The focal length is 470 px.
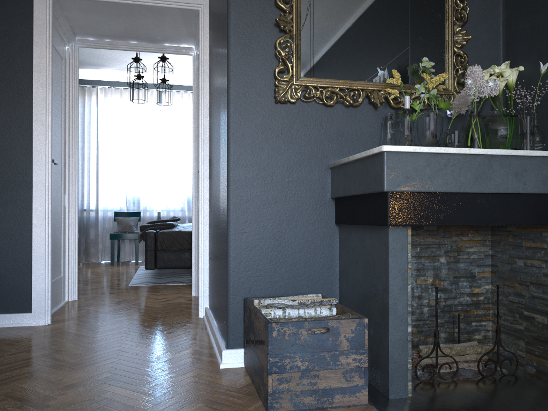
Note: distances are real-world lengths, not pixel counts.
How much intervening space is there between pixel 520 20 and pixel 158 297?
3336 millimetres

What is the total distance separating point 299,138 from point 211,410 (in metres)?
1.29

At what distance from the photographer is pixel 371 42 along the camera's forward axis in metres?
2.39

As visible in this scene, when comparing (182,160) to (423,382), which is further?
(182,160)

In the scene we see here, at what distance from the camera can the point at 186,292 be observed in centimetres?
445

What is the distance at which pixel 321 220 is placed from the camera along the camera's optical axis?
235 cm

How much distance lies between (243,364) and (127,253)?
5.82m

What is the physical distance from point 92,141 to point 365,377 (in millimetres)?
6838

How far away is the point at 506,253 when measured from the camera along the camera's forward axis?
7.84ft

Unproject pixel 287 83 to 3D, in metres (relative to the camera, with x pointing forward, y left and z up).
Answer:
(2.29, -0.06, 0.63)

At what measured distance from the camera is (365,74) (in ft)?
7.82

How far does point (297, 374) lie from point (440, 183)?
897 mm

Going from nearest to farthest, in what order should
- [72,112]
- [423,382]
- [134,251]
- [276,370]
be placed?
[276,370] → [423,382] → [72,112] → [134,251]

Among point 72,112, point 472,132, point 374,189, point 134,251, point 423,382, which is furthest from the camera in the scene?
point 134,251

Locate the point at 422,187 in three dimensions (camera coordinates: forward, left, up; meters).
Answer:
(1.81, -0.56, 0.10)

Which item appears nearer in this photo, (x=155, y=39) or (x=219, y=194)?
(x=219, y=194)

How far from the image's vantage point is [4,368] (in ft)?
7.21

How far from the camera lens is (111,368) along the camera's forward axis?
7.21ft

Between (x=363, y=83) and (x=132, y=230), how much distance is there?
222 inches

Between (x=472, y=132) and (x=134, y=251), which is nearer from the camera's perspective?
(x=472, y=132)

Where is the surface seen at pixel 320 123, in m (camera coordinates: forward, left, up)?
(2.35, -0.23, 0.44)

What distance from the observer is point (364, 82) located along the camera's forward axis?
238 cm

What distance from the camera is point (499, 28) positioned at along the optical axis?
258 cm
